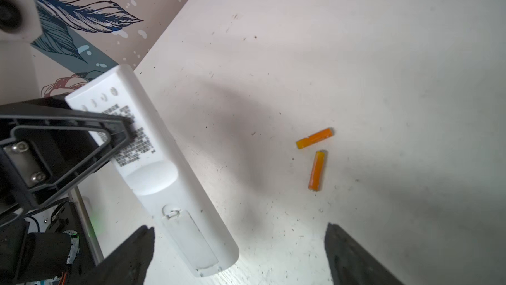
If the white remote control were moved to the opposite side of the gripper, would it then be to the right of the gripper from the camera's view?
Yes
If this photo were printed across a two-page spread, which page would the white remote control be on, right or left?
Left
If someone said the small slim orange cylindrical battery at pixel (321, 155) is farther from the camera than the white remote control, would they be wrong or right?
Right
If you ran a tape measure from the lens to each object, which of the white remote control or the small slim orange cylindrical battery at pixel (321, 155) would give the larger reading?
The small slim orange cylindrical battery
